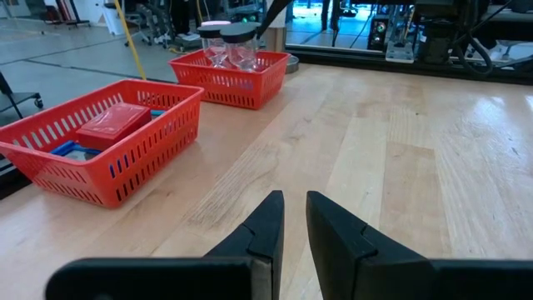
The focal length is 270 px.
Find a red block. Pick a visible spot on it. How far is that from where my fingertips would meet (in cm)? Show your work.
Where the fingertips would meet: pixel (293, 200), depth ≈ 11.0 cm
Red block: pixel (112, 120), depth ≈ 24.0 cm
Forward = object depth − fingertip depth = 24.0 − 11.0 = 13.0 cm
Right of the fingertips ≈ -14.9 cm
Down from the fingertips ≈ -4.8 cm
Straight-line distance = √(forward² + right² + down²) = √(13.0² + (-14.9)² + (-4.8)²) = 20.3 cm
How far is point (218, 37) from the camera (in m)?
0.364
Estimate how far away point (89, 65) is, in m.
3.433
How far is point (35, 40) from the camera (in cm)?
440.0
